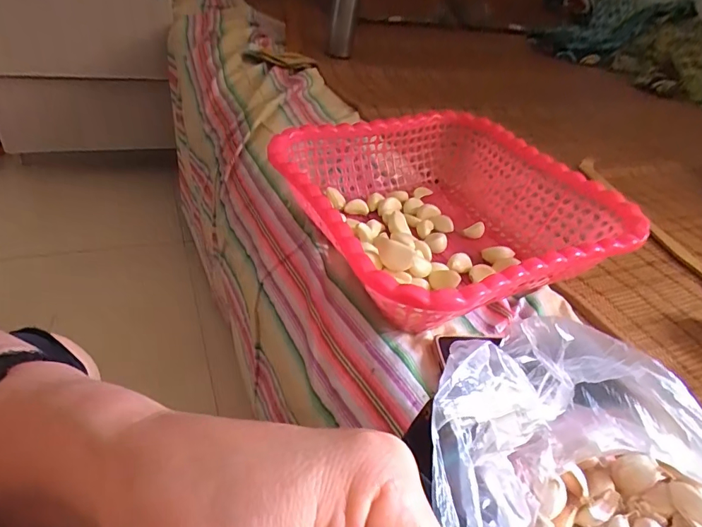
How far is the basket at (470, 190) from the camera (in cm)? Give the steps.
Edge pixels: (306, 215), (647, 217)
True size ≈ 36.3 cm
Apparent size = √((647 − 306)² + (217 − 215)²) = 341 px
Focal length ≈ 450 px
Distance = focal length × true size ÷ apparent size = 450 × 36.3 ÷ 341 = 47.9 cm
